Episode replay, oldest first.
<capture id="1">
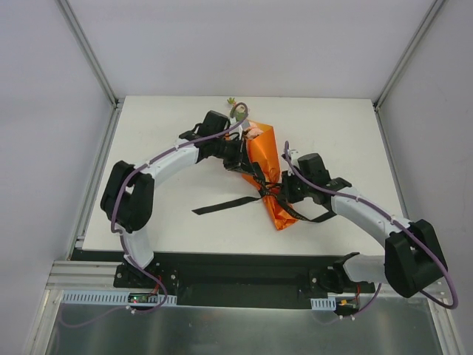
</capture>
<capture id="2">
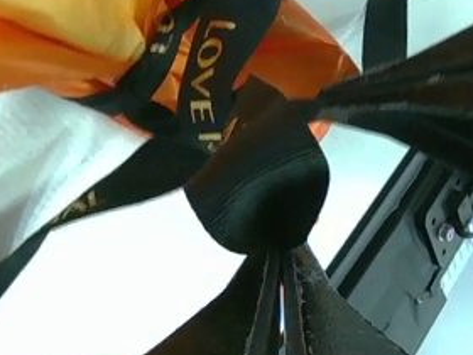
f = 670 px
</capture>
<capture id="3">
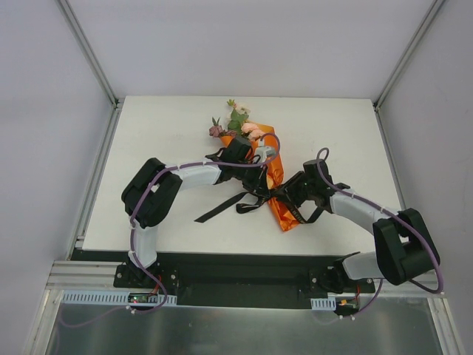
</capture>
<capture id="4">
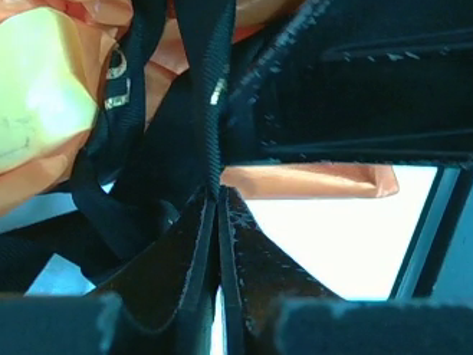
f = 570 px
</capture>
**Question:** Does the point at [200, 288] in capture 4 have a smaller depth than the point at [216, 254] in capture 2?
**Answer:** Yes.

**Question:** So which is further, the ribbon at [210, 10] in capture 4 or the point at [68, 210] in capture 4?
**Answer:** The point at [68, 210] in capture 4.

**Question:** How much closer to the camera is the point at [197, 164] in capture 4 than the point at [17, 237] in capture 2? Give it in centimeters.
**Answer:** 11.0 cm.

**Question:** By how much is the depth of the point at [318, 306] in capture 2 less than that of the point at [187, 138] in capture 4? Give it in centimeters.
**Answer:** 5.0 cm.

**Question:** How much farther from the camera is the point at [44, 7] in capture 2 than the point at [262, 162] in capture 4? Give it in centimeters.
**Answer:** 3.4 cm.

